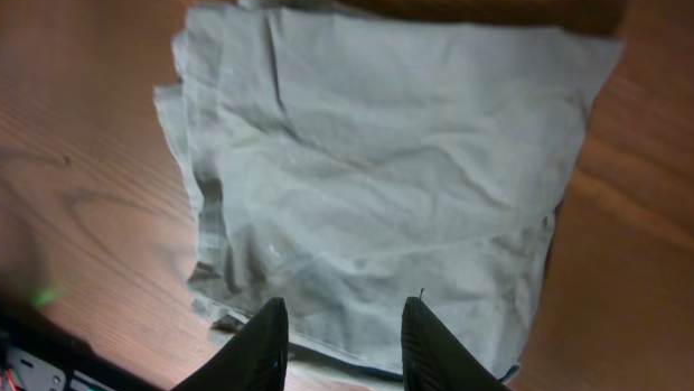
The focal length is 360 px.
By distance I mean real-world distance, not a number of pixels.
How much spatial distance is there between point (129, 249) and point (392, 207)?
10.56 inches

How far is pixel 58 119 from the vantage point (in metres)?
0.326

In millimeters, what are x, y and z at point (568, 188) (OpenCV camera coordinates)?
(168, -5, 275)

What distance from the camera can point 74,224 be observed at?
1.168 feet

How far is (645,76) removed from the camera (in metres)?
0.247

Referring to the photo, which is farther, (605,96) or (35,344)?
(35,344)

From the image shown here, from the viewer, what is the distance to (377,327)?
30.7 cm

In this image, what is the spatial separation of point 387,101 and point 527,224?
0.136m

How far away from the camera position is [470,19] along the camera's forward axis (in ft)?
0.829

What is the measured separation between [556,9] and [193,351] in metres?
0.440

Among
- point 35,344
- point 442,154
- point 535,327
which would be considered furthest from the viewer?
point 35,344

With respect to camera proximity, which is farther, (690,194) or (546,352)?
(546,352)

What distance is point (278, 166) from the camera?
26.2cm

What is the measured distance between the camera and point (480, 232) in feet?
0.848

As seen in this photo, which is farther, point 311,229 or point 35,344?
point 35,344

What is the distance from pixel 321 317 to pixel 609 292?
0.775 feet

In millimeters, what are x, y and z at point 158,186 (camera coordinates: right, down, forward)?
(-172, -8, 329)

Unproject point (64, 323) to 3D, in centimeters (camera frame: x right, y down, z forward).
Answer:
(-31.1, 14.0, 39.6)

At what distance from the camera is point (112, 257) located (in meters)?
0.360

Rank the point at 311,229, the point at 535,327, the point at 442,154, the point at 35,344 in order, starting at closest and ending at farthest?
the point at 442,154 → the point at 311,229 → the point at 535,327 → the point at 35,344

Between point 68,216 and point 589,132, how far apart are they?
0.465 metres

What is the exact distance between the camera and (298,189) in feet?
0.864

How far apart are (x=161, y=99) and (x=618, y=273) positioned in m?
0.398
